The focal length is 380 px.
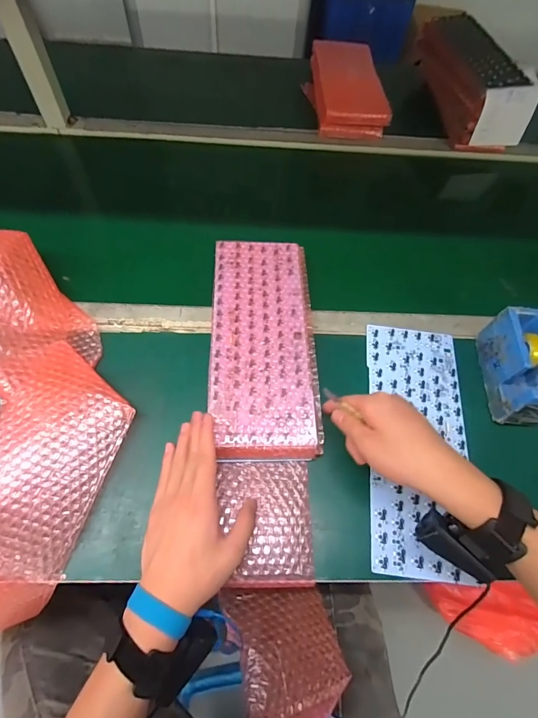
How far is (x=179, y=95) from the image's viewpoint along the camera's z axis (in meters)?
0.957

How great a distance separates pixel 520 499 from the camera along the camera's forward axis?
0.308 metres

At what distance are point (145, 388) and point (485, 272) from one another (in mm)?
742

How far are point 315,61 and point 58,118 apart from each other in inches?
20.75

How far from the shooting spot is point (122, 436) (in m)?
0.433

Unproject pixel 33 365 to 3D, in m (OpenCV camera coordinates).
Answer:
(-0.279, 0.007, 0.449)

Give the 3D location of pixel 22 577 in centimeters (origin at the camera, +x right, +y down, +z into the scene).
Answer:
(-24.1, 21.3, 37.0)

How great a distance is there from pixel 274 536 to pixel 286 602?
10.9cm

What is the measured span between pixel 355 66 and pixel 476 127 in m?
0.289

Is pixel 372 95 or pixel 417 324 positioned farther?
pixel 372 95

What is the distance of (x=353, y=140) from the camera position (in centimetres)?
75.1

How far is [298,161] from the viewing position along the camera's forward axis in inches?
35.31

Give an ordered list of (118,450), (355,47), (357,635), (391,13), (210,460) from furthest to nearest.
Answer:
(391,13), (355,47), (357,635), (118,450), (210,460)

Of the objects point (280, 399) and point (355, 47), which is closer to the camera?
point (280, 399)

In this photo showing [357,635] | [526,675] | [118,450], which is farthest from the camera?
[526,675]

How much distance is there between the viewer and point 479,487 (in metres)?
0.318

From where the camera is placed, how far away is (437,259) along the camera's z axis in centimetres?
88.3

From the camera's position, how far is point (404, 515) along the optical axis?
1.394 feet

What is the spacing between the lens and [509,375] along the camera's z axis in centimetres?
46.4

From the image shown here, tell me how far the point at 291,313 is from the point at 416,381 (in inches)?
7.45

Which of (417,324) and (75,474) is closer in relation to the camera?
(75,474)

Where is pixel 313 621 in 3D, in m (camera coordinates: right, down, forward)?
(0.052, 0.307, 0.445)

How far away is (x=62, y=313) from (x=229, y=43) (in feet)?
6.386
